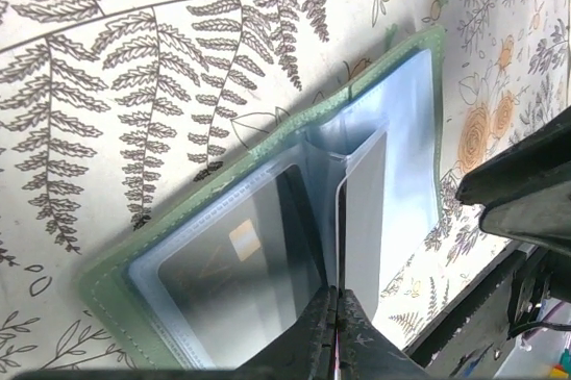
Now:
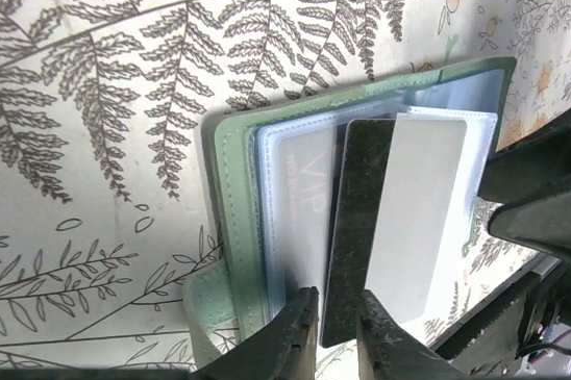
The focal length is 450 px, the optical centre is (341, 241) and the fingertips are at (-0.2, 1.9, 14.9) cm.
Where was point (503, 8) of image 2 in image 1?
out of view
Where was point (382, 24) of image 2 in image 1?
[303, 25]
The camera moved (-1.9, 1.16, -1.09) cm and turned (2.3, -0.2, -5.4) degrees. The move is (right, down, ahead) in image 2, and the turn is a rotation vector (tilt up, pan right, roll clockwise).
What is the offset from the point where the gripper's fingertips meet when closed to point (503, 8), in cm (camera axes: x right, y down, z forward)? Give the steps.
Match in image 1: out of view, so can't triangulate
Estimated depth ≈ 20.8 cm
Right of the camera ≈ 7.6 cm
Down from the camera ≈ -10.9 cm
From the fingertips = (right, down, depth) − fingertips = (7.6, -10.9, 20.8) − (-0.2, 1.9, 14.9) = (7.8, -12.8, 5.9) cm
Between the fingers? no
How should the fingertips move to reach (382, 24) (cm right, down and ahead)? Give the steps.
Match in image 1: (303, 25)
Lens distortion: small
Without the rotation = (303, 25) rotated by (-2.3, 0.2, 5.4) degrees = (325, 44)
Shift in x = 325 − 382 = -57 px
Pixels from centre = 325 − 341 = -16 px
Depth = (focal length × move right − pixels from centre × move ahead) ÷ shift = (450 × (-1.9) − (-16) × (-1.09)) ÷ (-57) = (-855 − 17.44) ÷ (-57) = -872.44 ÷ (-57) = 15.3 cm
Right of the camera = (x − centre x) × depth ÷ focal length = (382 − 341) × 15.3 ÷ 450 = 1.4 cm
Down from the camera = (y − centre y) × depth ÷ focal length = (24 − 241) × 15.3 ÷ 450 = -7.4 cm
From the fingertips = (right, down, depth) − fingertips = (1.4, -7.4, 15.3) − (-0.2, 1.9, 14.9) = (1.6, -9.3, 0.4) cm
Between the fingers? no
